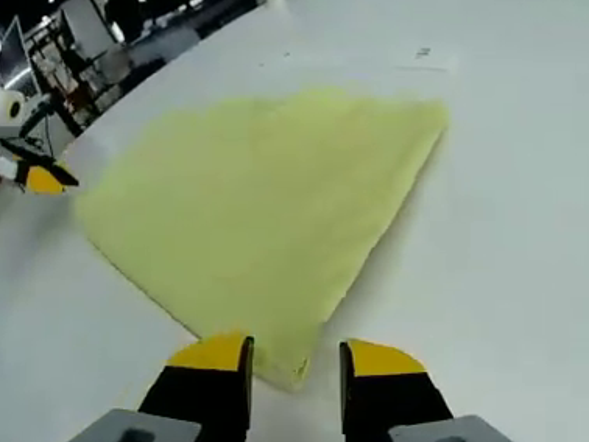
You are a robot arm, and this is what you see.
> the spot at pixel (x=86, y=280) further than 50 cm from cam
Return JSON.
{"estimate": false}
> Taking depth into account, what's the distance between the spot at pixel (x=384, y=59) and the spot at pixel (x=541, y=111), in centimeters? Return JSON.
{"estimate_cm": 18.3}
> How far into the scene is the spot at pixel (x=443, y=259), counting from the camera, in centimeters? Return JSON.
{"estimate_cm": 14.8}
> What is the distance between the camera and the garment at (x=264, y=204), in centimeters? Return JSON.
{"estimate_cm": 21.3}
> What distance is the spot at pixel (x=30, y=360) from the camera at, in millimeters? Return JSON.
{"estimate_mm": 199}
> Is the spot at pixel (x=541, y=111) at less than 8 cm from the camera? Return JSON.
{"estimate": false}
